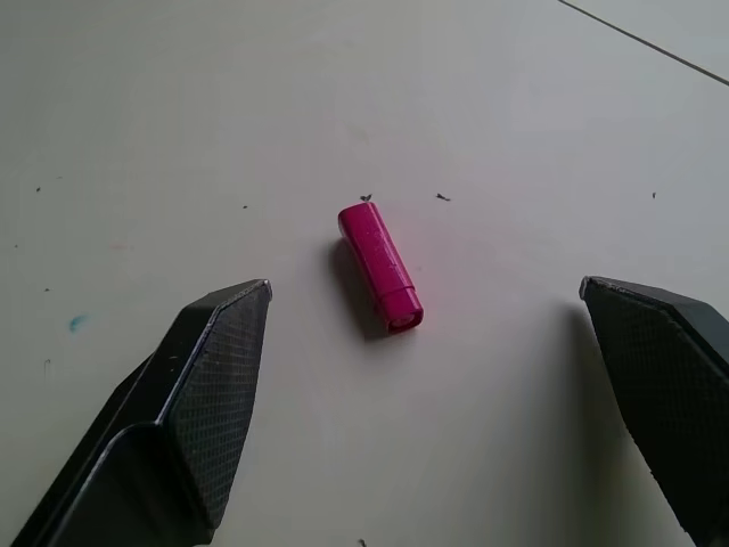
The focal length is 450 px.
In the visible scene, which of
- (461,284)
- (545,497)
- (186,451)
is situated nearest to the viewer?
(186,451)

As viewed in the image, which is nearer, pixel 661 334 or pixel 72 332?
pixel 661 334

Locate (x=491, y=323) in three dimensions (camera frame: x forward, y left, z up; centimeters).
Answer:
(10.6, -3.1, -1.2)

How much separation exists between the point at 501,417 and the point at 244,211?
0.286ft

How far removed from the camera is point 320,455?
9.3 cm

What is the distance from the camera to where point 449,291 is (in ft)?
0.365

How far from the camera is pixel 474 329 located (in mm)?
105

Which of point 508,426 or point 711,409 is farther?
point 508,426

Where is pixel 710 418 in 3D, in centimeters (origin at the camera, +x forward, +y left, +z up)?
(6.3, -5.0, -2.1)

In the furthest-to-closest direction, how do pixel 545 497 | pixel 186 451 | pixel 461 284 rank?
pixel 461 284 > pixel 545 497 > pixel 186 451

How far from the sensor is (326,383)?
0.333 ft

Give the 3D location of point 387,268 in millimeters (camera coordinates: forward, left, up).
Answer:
(102, -7, 1)

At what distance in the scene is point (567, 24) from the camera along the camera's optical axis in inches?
6.71

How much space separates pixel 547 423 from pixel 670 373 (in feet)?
0.096

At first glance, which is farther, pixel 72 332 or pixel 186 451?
pixel 72 332

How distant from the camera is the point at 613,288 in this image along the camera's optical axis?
0.287 ft

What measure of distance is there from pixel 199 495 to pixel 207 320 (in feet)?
0.083

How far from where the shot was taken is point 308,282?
11.6 centimetres

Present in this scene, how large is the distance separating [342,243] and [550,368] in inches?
2.35

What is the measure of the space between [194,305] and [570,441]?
0.077 meters

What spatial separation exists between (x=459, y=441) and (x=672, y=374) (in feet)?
0.135

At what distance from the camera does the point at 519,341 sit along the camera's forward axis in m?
0.103

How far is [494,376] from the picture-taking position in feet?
0.325
